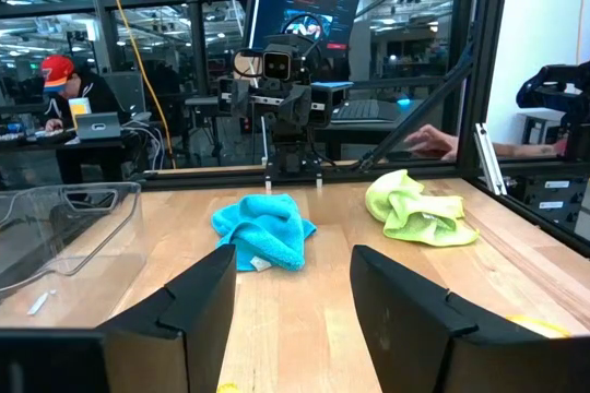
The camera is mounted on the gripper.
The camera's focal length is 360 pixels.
Input: What is the depth gap between the gripper fingertips and the towel @ (259, 224), along the approach direction only? Give it in millimetres.
Output: About 359 millimetres.
Input: Figure out whether the towel @ (259, 224) lies left or right of the hand.
Output: Left.
